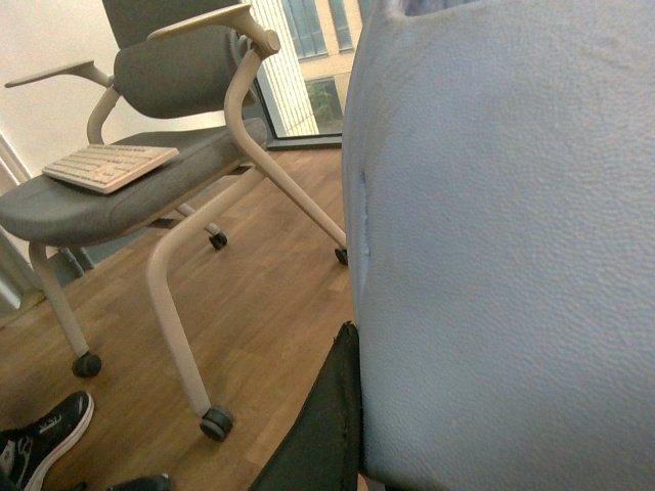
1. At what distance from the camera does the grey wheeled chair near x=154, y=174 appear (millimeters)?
673 mm
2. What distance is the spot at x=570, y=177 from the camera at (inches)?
2.2 in
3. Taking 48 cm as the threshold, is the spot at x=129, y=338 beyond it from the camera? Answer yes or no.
yes
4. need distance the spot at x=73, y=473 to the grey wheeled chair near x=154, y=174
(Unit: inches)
23.1 in
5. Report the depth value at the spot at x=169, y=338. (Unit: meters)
0.674 m
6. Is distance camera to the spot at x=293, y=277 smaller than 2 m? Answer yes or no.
yes
